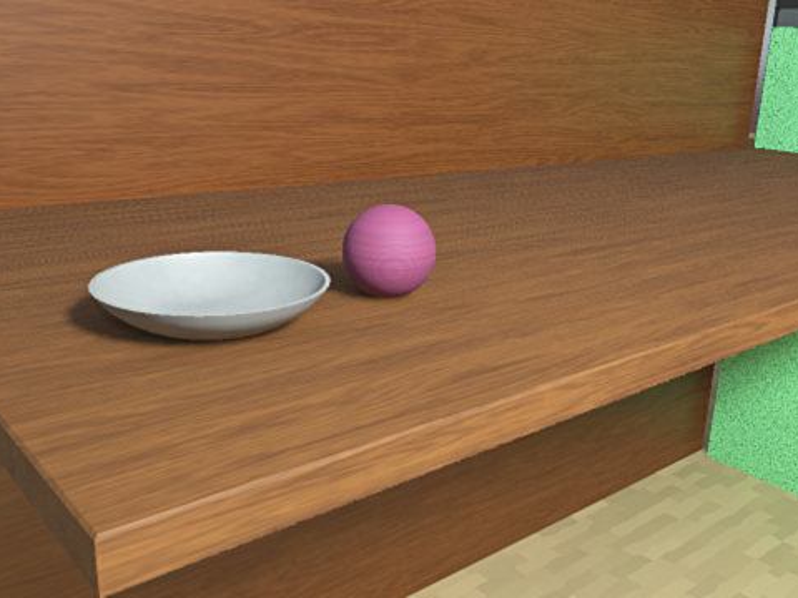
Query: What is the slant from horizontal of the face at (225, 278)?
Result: 38°
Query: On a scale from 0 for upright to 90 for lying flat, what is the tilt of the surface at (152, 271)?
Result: 40°
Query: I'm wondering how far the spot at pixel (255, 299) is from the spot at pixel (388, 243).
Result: 10.7cm
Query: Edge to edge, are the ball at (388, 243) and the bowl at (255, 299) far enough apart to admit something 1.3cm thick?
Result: Yes
